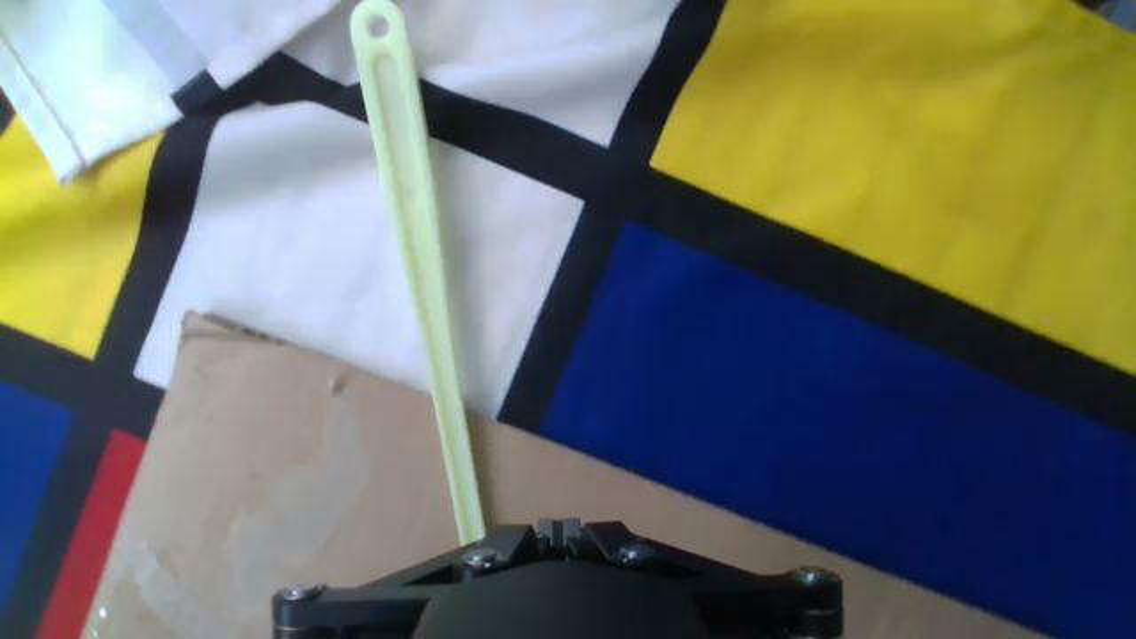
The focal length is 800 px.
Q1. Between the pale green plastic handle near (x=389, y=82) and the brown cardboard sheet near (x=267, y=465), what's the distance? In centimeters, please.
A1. roughly 18.6 centimetres

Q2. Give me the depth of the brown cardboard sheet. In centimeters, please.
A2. Depth: 37.8 centimetres.

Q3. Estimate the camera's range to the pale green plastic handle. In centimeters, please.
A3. The pale green plastic handle sits about 35.3 centimetres away.

